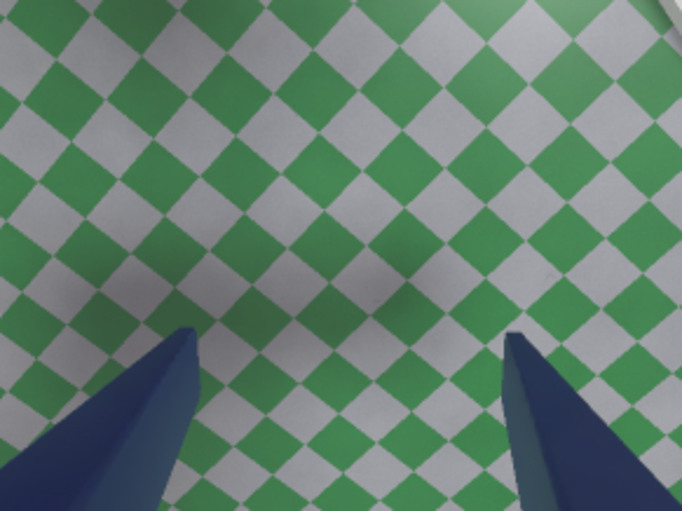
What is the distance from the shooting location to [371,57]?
207 mm

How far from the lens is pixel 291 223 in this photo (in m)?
0.228

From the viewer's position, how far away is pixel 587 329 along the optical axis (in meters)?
0.237

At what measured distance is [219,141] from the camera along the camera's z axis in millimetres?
219

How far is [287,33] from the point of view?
0.674ft

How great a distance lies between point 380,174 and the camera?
0.220m

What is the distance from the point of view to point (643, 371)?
0.242m

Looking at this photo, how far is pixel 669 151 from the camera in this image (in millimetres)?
212

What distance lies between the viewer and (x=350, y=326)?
0.791 feet
